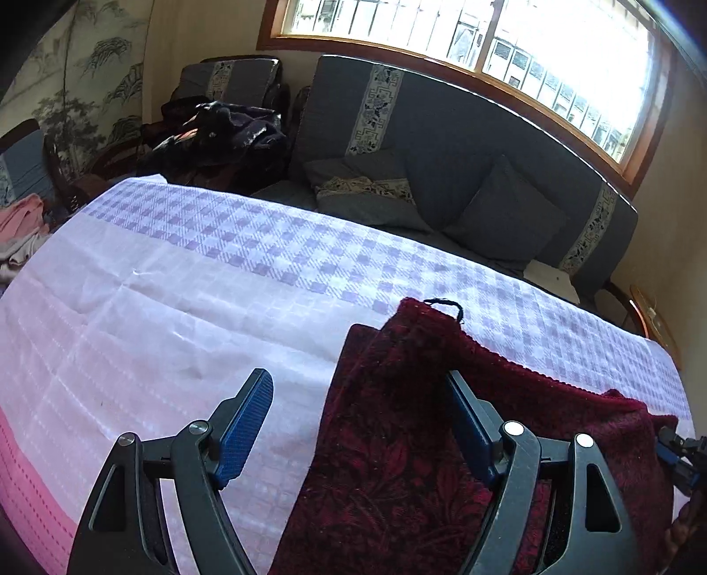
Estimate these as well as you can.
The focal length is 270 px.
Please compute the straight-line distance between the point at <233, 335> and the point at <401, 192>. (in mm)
888
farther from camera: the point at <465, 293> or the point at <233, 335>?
point at <465, 293>
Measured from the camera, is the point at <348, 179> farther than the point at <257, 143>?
Yep
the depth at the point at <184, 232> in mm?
229
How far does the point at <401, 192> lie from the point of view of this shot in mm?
918
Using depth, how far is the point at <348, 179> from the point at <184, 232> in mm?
766
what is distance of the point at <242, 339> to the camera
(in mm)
171
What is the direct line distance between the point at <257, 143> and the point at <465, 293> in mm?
649
